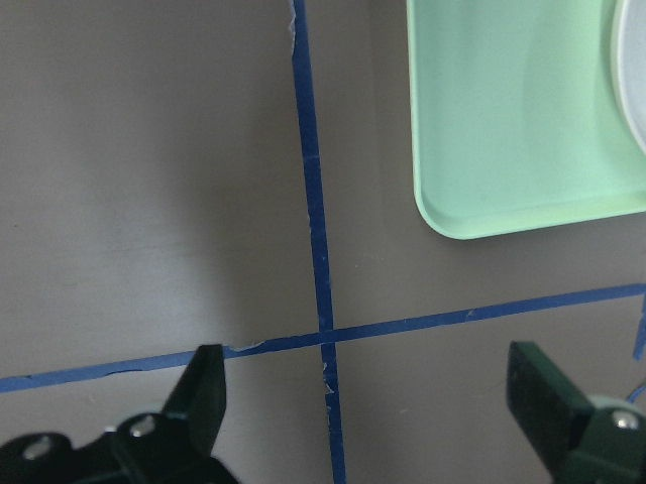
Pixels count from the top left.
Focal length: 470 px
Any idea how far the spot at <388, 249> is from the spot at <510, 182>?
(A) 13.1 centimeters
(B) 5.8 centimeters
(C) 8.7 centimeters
(C) 8.7 centimeters

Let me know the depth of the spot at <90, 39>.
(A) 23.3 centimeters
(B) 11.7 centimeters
(A) 23.3 centimeters

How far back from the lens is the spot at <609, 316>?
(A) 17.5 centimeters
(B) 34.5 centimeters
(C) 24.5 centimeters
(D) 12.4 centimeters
(B) 34.5 centimeters

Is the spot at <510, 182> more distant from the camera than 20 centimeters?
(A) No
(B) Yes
(B) Yes

